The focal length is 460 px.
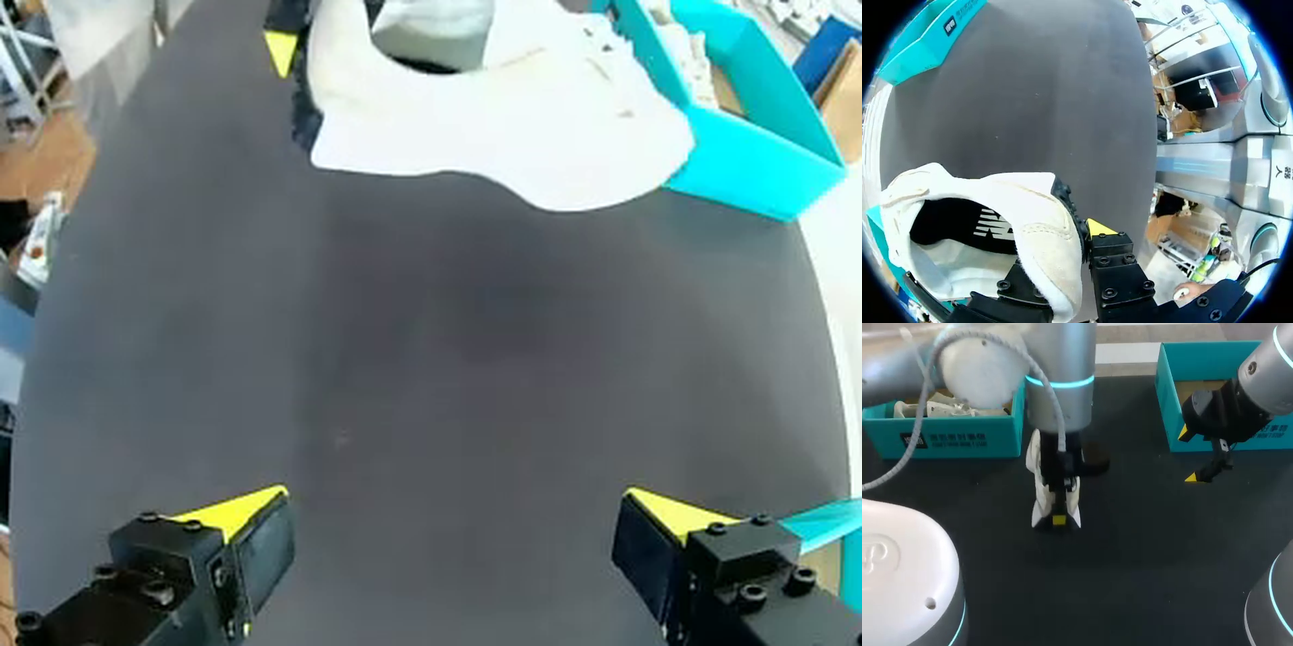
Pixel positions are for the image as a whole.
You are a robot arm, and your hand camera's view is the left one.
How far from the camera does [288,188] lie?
0.429m

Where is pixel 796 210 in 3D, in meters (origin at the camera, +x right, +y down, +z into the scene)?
(0.516, -0.166, 0.487)

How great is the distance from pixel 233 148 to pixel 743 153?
570 millimetres

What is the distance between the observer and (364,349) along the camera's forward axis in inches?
15.04

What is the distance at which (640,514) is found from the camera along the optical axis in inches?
3.73

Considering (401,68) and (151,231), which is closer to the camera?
(401,68)

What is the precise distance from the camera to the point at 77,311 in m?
0.356

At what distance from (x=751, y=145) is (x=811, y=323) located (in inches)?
10.36

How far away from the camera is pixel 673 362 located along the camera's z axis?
41.4 cm

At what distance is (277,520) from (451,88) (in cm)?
22.2

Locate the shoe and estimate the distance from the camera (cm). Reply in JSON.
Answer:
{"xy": [490, 98], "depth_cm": 22.5}

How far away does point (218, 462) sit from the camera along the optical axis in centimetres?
33.3

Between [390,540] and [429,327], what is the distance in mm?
182

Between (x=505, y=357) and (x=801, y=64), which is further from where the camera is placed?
(x=801, y=64)

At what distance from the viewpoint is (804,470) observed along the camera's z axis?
388 millimetres

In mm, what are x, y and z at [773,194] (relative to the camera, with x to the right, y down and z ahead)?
(452, -175, 467)

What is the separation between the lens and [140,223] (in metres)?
0.397
